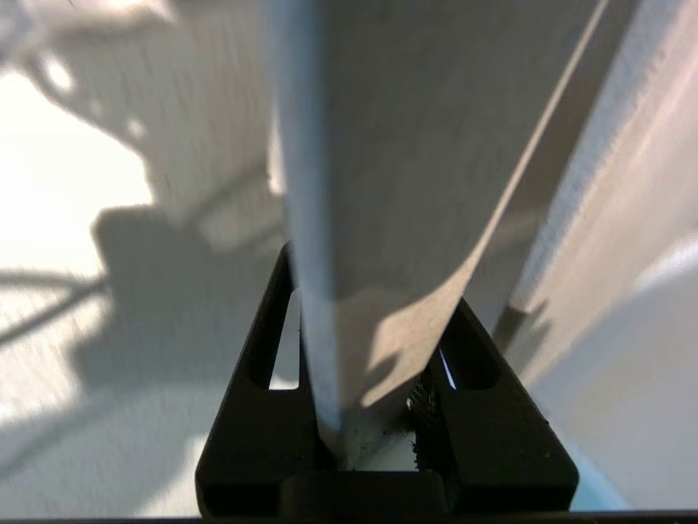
Query: Tell me the distance between the camera and the spot at [71, 191].
Result: around 15.7 centimeters
Query: Where along the depth axis is the spot at [89, 276], counting from the camera?
Result: around 17.3 centimeters
Query: How far is the spot at [71, 191] located from the spot at [89, 276]?
Result: around 3.5 centimeters
Query: What's the range from the camera to the spot at [192, 418]?
Result: around 23.1 centimeters
